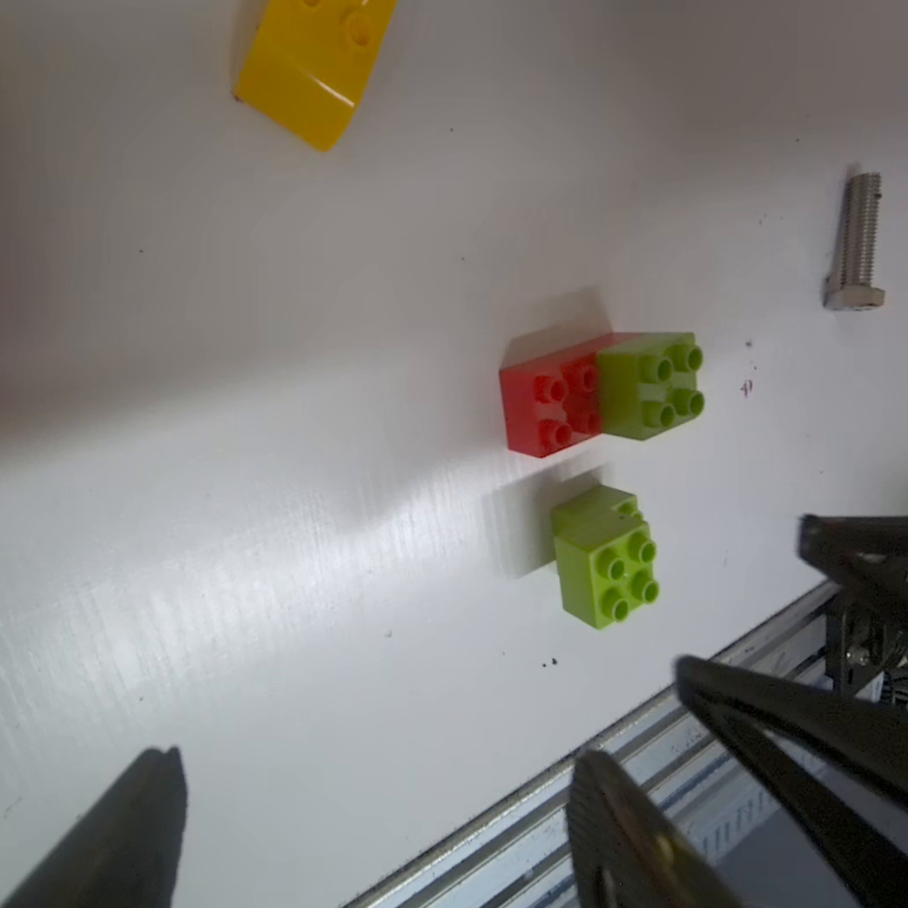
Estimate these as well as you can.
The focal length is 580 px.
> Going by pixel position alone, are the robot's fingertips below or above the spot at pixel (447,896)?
Above
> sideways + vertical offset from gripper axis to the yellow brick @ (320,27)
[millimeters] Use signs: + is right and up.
[-15, 113]
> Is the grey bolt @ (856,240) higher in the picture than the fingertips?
Yes
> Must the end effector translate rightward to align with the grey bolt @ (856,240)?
Yes
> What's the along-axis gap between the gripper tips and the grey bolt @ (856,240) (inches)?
9.9
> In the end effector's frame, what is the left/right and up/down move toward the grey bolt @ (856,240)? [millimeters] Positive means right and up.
[248, 43]
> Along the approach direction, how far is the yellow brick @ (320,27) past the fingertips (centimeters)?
12.7
